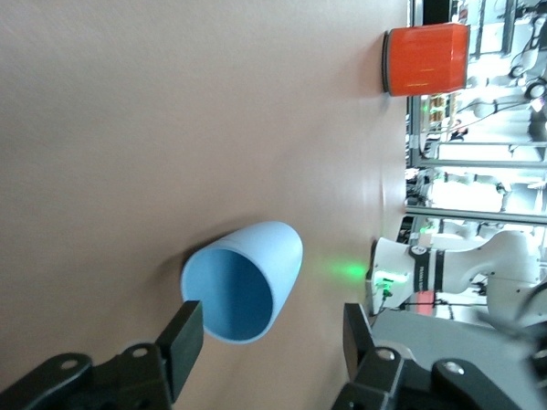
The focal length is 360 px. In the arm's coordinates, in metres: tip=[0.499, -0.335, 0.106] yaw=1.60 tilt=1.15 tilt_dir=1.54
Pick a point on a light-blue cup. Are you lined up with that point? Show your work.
Light-blue cup: at (242, 276)
Where the gripper would land if it went straight down: (105, 293)
Error right in the image: about 0.124 m
Error up in the image: about -0.030 m (measured in the arm's xy plane; from this camera angle, the point appears above the landing spot)
Image right, in the arm's axes = (cos(yaw), sin(yaw)) = (cos(1.60), sin(1.60)) = (-0.029, 1.000)
Image up, in the arm's axes = (-sin(yaw), cos(yaw)) = (-1.000, -0.029)
Move = error right * image right + error up * image up = 0.124 * (-0.029, 1.000) + (-0.030) * (-1.000, -0.029) = (0.026, 0.125) m
Goal = tip + move = (0.499, -0.335) + (0.026, 0.125) = (0.525, -0.210) m
Length of the move = sqrt(0.026^2 + 0.125^2) = 0.128 m
Lined up (within 0.02 m)? 0.128 >= 0.02, so no
